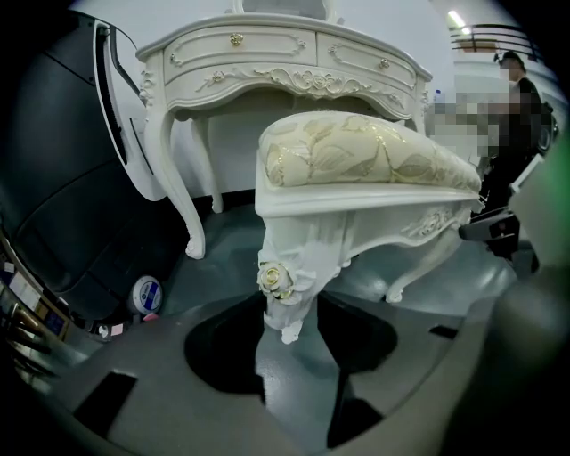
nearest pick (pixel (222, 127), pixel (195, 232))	pixel (195, 232)
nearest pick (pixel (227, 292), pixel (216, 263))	pixel (227, 292)
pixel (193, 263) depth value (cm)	49
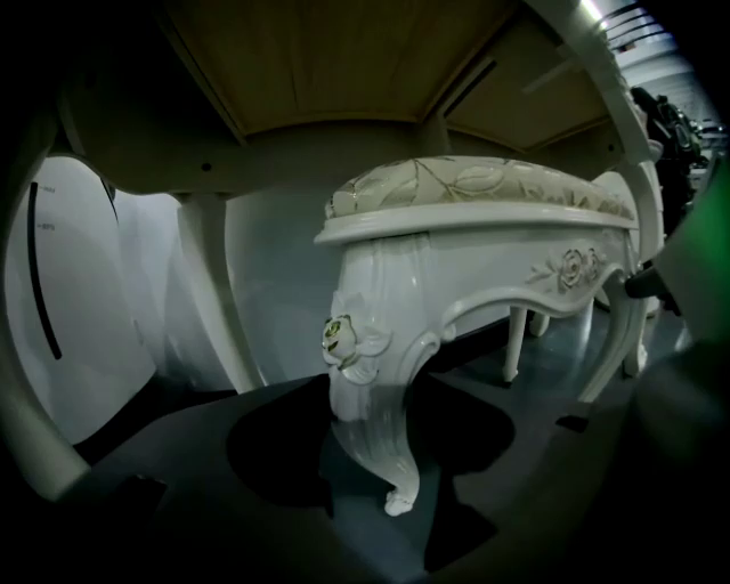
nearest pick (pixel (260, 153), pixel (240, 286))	pixel (260, 153)
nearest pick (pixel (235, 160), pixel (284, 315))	pixel (235, 160)
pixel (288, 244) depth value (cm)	32
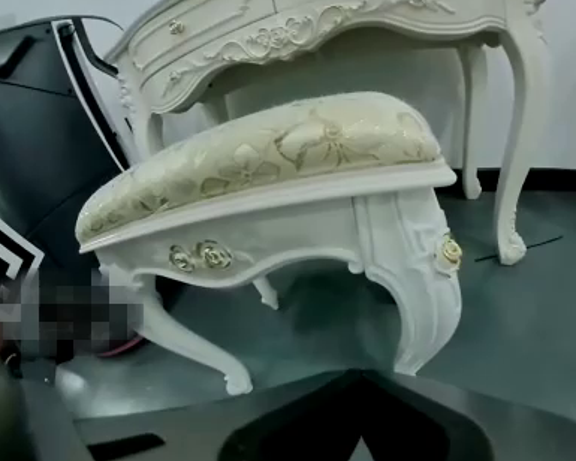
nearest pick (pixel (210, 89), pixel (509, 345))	pixel (509, 345)
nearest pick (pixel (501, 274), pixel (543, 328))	pixel (543, 328)
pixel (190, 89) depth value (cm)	48
